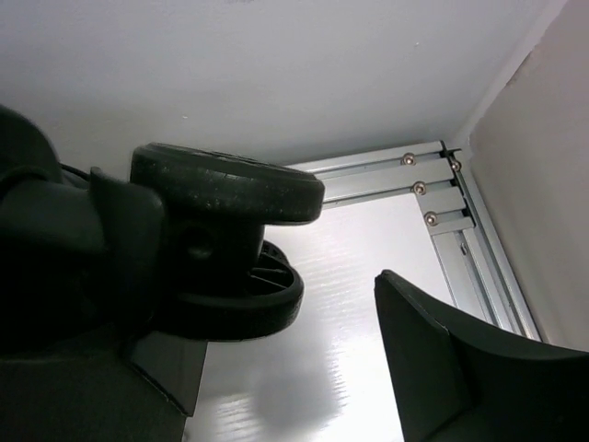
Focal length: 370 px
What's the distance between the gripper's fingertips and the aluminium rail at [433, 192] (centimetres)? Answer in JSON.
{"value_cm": 22.6}
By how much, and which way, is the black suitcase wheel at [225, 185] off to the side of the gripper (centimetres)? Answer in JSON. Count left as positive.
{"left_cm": 1.5}
